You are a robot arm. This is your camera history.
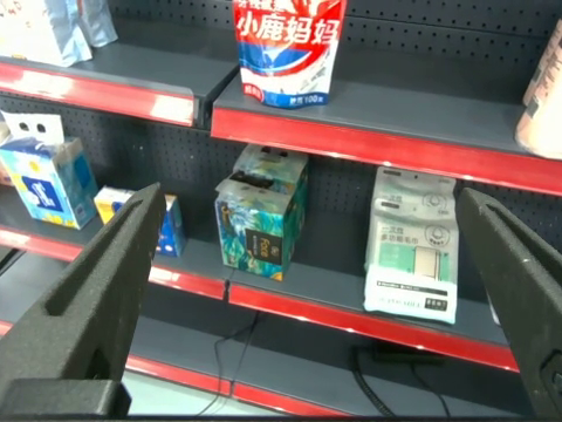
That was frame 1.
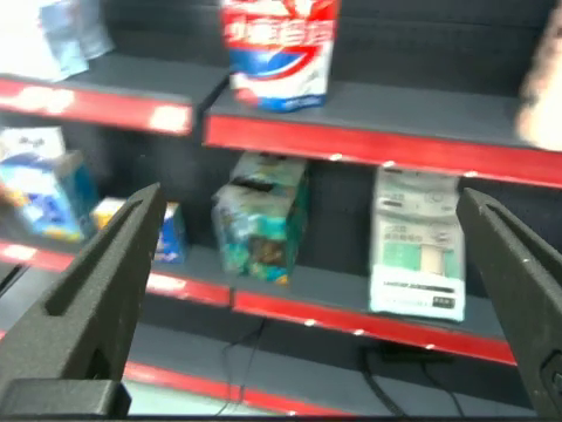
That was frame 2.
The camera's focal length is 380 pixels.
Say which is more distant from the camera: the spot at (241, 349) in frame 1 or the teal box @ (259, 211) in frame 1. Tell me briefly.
The spot at (241, 349) in frame 1 lies farther out.
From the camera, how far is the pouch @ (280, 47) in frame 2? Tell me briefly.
Depth: 48.7 centimetres.
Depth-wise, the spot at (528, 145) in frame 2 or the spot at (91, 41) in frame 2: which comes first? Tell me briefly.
The spot at (528, 145) in frame 2 sits closer.
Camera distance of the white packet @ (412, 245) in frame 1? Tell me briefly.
I'd estimate 75.7 centimetres.
